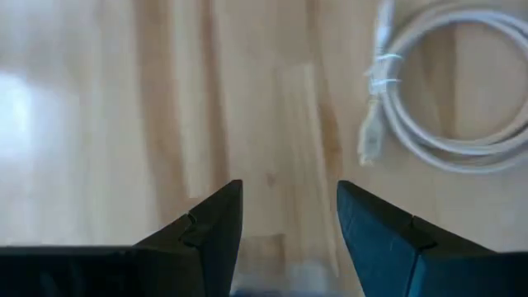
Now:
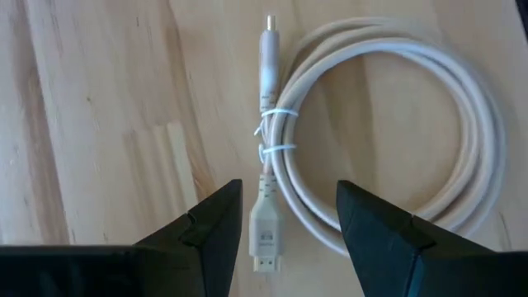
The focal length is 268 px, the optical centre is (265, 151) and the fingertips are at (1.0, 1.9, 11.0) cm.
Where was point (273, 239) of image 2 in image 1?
[377, 143]
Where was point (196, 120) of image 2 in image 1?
[324, 67]
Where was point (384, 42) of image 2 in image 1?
[474, 11]
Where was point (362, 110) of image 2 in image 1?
[449, 65]
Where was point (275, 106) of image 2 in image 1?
[388, 53]
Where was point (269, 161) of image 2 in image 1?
[378, 91]
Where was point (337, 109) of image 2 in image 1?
[429, 62]
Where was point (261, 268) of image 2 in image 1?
[365, 163]
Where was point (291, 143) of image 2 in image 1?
[397, 78]
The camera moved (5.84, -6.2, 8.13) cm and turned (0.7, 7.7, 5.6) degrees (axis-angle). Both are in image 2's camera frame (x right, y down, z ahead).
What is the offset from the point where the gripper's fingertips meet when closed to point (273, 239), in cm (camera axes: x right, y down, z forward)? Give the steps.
Same point in image 1: (377, 143)
Lens distortion: small
With the camera's turn undone = (377, 143) rotated by (-0.7, -7.7, -5.6) degrees = (336, 138)
Shift in y = 138 - 239 = -101 px
Pixels from centre = 138 - 151 = -13 px
Depth = (focal length * move down - pixels from centre * move ahead) / shift = (268 * (-6.2) - (-13) * 8.13) / (-101) = (-1661.6 - (-105.69)) / (-101) = -1555.91 / (-101) = 15.4 cm
Right of the camera = (x - centre x) * depth / focal length = (273 - 265) * 15.4 / 268 = 0.5 cm
Down from the camera = (y - centre y) * depth / focal length = (239 - 151) * 15.4 / 268 = 5.1 cm
Offset = (right, down, depth) - fingertips = (0.5, 5.1, 15.4) - (1.0, 1.9, 11.0) = (-0.5, 3.2, 4.4) cm
Between the fingers? no
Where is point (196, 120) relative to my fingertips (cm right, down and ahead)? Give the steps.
Same point in image 1: (324, 67)
Lens distortion: small
With the camera's turn undone = (324, 67) rotated by (-0.7, -7.7, -5.6) degrees = (279, 69)
Shift in x = 279 - 196 = 83 px
Pixels from centre = 279 - 265 = 14 px
Depth = (focal length * move right - pixels from centre * move ahead) / shift = (268 * 5.84 - 14 * 8.13) / 83 = (1565.12 - 113.82) / 83 = 1451.3 / 83 = 17.5 cm
Right of the camera = (x - centre x) * depth / focal length = (196 - 265) * 17.5 / 268 = -4.5 cm
Down from the camera = (y - centre y) * depth / focal length = (120 - 151) * 17.5 / 268 = -2.0 cm
Offset = (right, down, depth) - fingertips = (-4.5, -2.0, 17.5) - (1.0, 1.9, 11.0) = (-5.5, -3.9, 6.5) cm
Between the fingers? no
